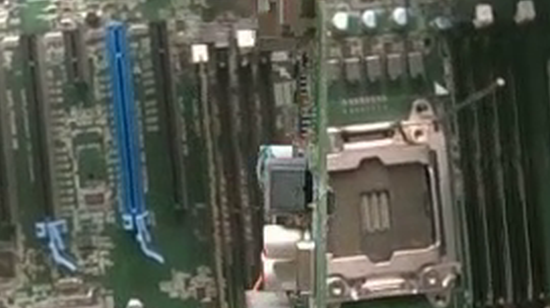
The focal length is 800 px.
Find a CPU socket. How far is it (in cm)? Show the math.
Position in the image: (390, 246)
Edge pixels: (390, 123), (393, 297)
Apparent size = sqrt((393 - 390)**2 + (297 - 123)**2) = 174 px
Actual size ~ 8.4 cm
Depth = focal length * actual size / apparent size = 800 * 8.4 / 174 = 38.6 cm
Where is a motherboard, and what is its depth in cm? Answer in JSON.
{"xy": [92, 108], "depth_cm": 38.5}
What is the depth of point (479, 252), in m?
0.39
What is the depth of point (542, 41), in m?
0.39
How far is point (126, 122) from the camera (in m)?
0.38
